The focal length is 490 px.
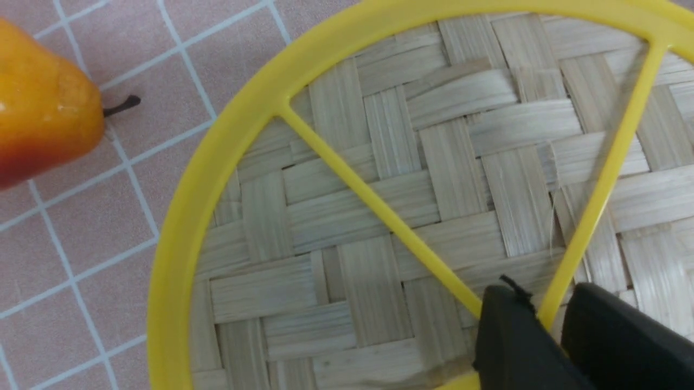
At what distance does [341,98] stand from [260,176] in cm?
3.6

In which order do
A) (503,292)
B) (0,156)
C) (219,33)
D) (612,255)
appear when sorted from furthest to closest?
(219,33)
(0,156)
(612,255)
(503,292)

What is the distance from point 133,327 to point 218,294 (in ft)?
0.30

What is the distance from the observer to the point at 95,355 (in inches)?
8.69

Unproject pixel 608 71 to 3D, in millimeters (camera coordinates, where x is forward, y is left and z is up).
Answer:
(145, -76, 38)

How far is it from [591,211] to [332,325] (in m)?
0.08

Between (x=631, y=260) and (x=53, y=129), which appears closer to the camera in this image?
(x=631, y=260)

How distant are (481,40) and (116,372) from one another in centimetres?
20.3

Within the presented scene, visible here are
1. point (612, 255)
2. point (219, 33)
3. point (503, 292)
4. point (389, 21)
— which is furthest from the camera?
point (219, 33)

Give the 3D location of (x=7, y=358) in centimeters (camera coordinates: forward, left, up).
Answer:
(22.3, 15.6, -7.2)

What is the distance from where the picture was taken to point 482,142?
0.15 m

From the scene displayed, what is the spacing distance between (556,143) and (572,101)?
1.4cm

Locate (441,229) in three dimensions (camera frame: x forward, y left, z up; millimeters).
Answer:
(143, -27, -8)

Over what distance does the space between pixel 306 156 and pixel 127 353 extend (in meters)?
0.14

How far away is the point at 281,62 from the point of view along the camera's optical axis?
0.514 feet

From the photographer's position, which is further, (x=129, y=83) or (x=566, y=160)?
(x=129, y=83)

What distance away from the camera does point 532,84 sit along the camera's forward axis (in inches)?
5.72

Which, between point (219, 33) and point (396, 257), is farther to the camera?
point (219, 33)

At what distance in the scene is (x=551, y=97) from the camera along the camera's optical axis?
144 mm

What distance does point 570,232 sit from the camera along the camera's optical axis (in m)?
0.14

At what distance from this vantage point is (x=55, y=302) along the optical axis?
22.3 centimetres

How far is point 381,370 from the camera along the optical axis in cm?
13.9

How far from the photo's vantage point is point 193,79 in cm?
22.6
